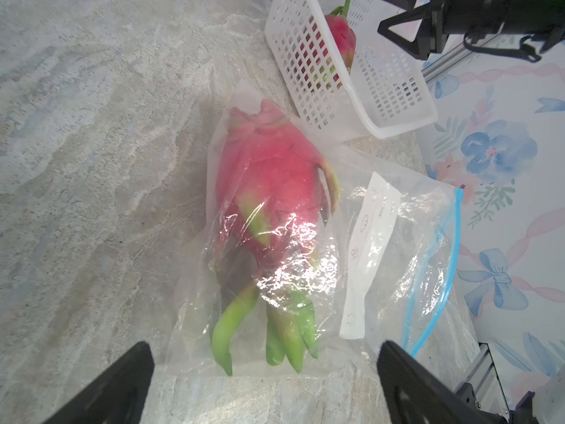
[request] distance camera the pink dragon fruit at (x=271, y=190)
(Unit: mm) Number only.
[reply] 168
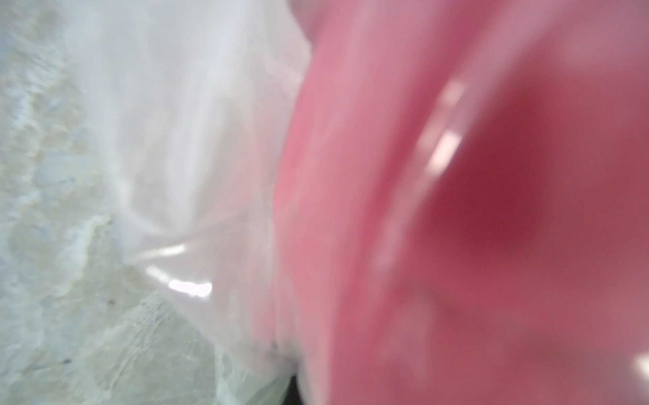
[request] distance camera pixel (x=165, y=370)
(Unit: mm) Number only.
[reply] 85
